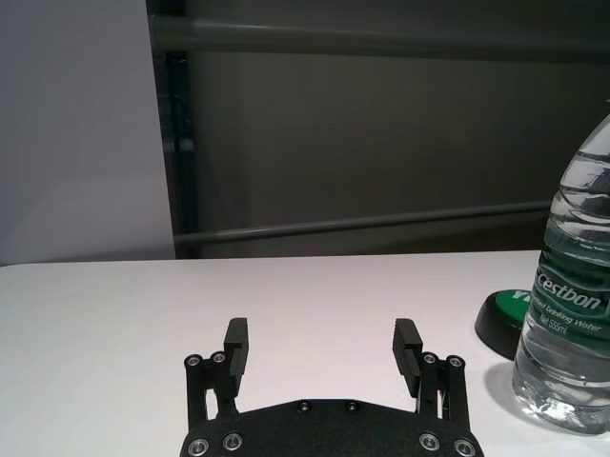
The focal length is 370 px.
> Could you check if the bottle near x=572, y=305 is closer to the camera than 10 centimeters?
No
